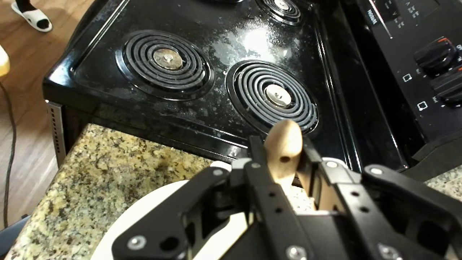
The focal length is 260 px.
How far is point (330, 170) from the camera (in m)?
0.12
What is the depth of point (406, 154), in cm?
45.2
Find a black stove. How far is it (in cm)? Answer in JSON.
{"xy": [185, 72], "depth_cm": 49.5}
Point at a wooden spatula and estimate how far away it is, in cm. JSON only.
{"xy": [283, 142], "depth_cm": 15.5}
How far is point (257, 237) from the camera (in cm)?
8.5
